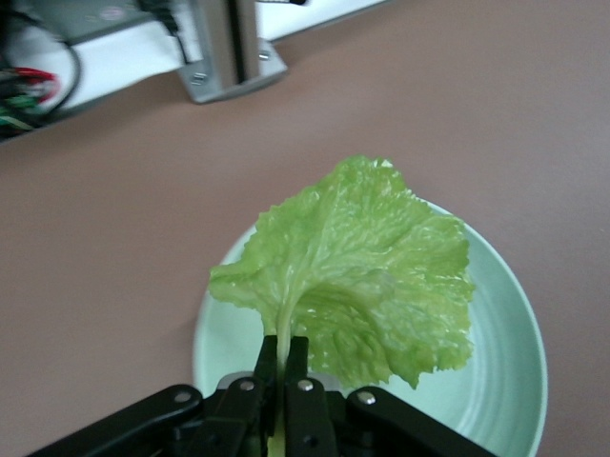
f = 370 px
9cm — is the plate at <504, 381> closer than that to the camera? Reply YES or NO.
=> NO
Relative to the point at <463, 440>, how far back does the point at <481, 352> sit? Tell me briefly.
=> Roughly 13.2cm farther from the camera.
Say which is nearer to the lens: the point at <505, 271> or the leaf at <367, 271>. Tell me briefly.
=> It's the leaf at <367, 271>.
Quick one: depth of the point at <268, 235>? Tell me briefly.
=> 16.9cm or so.
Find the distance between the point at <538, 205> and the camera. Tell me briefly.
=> Approximately 27.9cm.
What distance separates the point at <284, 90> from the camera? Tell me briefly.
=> Looks like 30.6cm.
